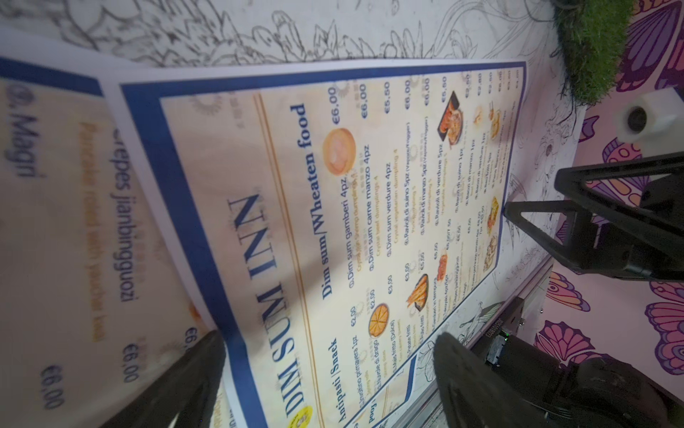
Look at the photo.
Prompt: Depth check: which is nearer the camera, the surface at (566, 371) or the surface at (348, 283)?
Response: the surface at (348, 283)

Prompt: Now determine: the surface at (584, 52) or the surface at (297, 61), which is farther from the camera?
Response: the surface at (584, 52)

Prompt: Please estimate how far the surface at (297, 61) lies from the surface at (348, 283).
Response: ~0.104 m

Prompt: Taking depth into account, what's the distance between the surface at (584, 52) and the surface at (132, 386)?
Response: ~0.436 m

